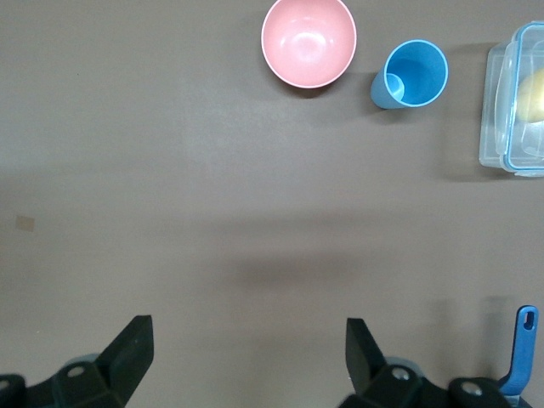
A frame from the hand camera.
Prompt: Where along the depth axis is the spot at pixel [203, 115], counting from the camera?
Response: Looks like 52.9 cm.

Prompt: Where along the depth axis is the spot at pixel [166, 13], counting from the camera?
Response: Looks like 51.0 cm.

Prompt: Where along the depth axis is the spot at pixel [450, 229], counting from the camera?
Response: Looks like 55.7 cm.

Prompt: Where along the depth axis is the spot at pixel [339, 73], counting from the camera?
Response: Looks like 47.3 cm.

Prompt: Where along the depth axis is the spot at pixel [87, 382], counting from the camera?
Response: Looks like 10.1 cm.

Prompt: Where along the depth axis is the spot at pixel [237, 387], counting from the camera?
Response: Looks like 58.7 cm.

